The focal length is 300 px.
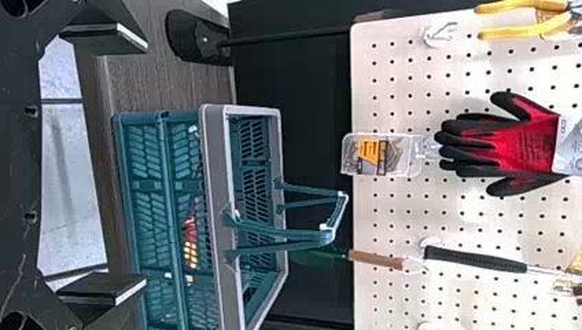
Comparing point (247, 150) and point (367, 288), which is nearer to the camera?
point (247, 150)

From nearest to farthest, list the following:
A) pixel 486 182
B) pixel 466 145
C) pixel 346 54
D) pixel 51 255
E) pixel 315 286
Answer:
1. pixel 466 145
2. pixel 486 182
3. pixel 346 54
4. pixel 315 286
5. pixel 51 255

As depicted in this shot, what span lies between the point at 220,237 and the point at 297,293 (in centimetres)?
44.6

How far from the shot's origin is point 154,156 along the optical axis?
1.122 feet

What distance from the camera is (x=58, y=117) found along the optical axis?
1.01m

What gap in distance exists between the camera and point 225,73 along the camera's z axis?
1.984 ft

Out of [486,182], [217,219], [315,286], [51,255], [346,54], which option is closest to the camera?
[217,219]

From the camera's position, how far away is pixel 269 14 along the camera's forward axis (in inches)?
23.11

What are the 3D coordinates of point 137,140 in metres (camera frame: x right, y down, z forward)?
(-0.179, -0.027, 0.346)

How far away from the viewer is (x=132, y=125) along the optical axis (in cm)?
34.3

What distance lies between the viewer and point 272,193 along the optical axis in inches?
20.32

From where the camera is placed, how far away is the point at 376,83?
1.626 ft

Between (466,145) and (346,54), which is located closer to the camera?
(466,145)

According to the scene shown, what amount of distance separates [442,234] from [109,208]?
1.709 feet

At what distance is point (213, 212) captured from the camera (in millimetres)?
322

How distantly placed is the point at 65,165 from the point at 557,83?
1321 mm

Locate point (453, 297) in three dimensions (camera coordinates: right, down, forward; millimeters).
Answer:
(295, 243, 535)

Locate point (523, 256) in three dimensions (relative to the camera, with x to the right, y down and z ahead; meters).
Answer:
(0.364, 0.145, 0.461)

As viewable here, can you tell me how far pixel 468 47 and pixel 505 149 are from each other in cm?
17.1

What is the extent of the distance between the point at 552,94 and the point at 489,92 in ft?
0.26

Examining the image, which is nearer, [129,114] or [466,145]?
[129,114]

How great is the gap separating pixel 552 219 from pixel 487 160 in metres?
0.17

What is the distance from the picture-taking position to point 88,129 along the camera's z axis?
13.73 inches
